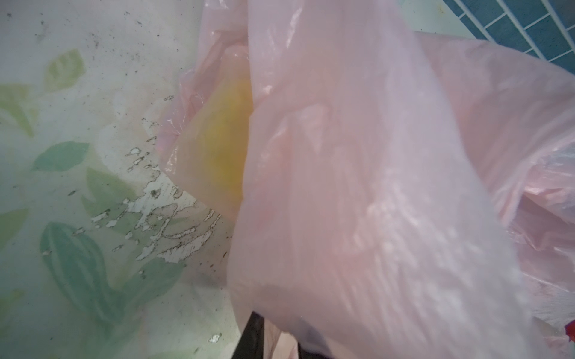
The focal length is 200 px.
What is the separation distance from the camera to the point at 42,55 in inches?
5.04

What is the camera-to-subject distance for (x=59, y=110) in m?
0.13

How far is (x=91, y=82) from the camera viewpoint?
0.14m

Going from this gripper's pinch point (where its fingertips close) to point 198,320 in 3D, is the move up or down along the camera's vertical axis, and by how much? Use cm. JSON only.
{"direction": "down", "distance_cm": 2.8}

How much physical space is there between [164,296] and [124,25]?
0.19m

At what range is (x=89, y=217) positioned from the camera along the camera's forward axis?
0.12 metres

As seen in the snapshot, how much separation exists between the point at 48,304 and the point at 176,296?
0.06 metres

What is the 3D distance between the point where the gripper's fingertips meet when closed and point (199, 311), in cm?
7.4

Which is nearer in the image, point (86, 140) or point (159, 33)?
point (86, 140)

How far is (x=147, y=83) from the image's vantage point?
15.1 centimetres

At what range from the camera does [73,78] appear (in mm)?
133

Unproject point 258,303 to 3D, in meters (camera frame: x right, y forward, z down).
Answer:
(-0.008, 0.074, 0.037)

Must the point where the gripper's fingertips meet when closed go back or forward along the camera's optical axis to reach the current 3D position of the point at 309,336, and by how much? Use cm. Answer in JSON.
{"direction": "back", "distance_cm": 2.2}

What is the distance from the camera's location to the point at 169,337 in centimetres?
12.9

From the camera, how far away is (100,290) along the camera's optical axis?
0.12m

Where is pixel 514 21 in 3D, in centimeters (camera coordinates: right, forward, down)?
(51.1, 44.2, -35.7)

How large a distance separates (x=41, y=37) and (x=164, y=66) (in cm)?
6.8

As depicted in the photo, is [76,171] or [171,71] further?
[171,71]

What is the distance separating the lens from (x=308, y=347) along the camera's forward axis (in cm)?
6.5

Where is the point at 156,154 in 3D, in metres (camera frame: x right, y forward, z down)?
(-0.088, 0.144, -0.028)

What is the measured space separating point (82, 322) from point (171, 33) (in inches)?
7.85

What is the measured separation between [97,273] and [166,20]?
184mm

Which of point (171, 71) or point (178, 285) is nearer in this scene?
point (178, 285)

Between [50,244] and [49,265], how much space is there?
0.01 metres

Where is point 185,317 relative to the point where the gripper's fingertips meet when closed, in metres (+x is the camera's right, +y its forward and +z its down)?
(-0.062, 0.040, 0.024)
